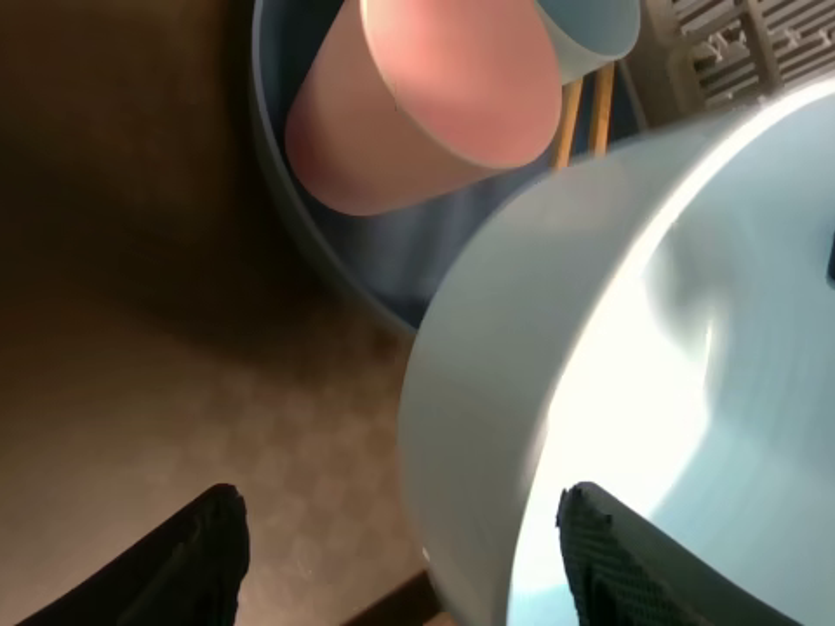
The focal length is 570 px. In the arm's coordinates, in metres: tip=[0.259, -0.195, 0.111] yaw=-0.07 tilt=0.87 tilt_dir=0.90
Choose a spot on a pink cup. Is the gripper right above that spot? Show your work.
Pink cup: at (427, 105)
Going straight down, the gripper lands at: (393, 513)
Offset right in the image ≈ 0.027 m
Offset up in the image ≈ 0.101 m
Image right, in the arm's axes = (cos(yaw), sin(yaw)) = (cos(-0.07), sin(-0.07)) = (0.998, -0.070)
Image up, in the arm's axes = (-sin(yaw), cos(yaw)) = (0.070, 0.998)
Move = offset right · image right + offset up · image up = 0.027 · (0.998, -0.070) + 0.101 · (0.070, 0.998) = (0.034, 0.099) m
Target = tip + move = (0.259, -0.195) + (0.034, 0.099) = (0.293, -0.096) m
Distance to move = √(0.034² + 0.099²) = 0.105 m
Lined up (within 0.02 m)? 0.105 ≥ 0.02, so no
